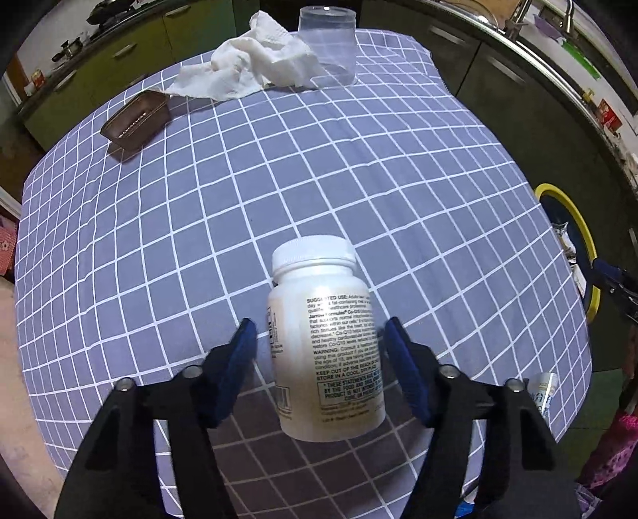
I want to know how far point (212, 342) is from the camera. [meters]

Roughly 0.122m

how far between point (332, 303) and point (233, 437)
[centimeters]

Roughly 9.8cm

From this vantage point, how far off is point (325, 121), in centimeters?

Roughly 17.9cm

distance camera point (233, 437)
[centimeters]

Roughly 10.5cm

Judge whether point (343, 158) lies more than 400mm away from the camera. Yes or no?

No

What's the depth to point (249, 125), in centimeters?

Roughly 17.6cm

